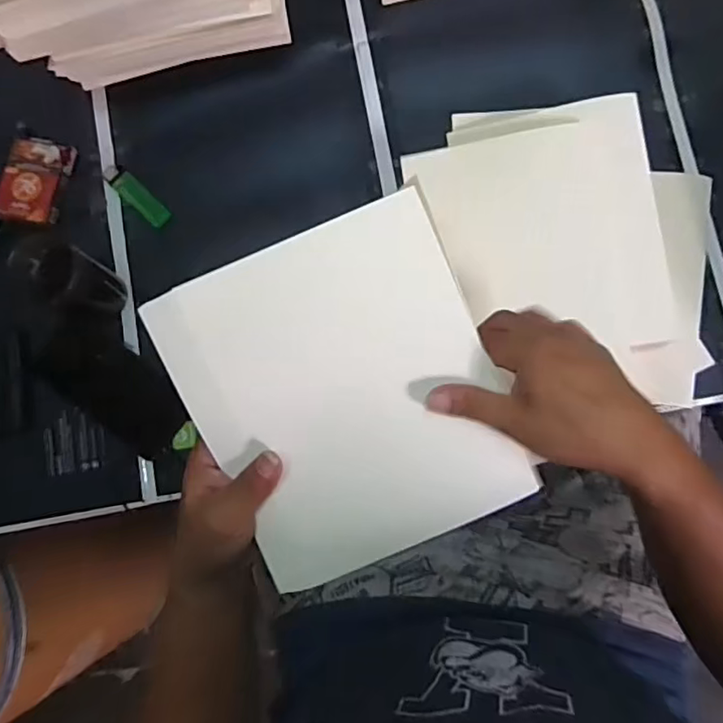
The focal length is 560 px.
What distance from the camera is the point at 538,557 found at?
541 millimetres

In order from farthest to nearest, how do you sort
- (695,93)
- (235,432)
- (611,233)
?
(695,93), (611,233), (235,432)

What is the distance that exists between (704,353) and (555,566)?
9.36 inches

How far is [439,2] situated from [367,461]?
496 mm

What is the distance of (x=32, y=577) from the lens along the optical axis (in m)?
0.868

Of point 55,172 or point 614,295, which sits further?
point 55,172

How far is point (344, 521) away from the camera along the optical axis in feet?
1.247

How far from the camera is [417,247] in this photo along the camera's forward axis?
36.1 centimetres

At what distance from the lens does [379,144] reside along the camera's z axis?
0.563 m

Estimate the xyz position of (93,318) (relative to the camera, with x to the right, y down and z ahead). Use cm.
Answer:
(-26.5, -4.3, 55.5)

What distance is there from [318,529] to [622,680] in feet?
0.825

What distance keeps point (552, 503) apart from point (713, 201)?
1.063ft

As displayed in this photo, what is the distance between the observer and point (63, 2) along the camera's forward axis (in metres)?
0.462

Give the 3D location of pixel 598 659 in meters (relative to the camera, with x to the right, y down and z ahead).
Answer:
(0.181, 0.228, 0.431)

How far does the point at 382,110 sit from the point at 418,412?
0.346 meters

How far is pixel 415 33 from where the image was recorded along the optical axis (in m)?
0.578

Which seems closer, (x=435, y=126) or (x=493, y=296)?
(x=493, y=296)

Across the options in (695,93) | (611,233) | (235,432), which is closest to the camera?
(235,432)

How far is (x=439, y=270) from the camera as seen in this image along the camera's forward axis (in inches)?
14.31

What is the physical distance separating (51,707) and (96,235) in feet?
4.733

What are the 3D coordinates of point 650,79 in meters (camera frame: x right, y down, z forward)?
(0.279, -0.272, 0.544)

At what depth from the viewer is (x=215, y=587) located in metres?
0.398

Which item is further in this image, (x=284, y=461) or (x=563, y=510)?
(x=563, y=510)
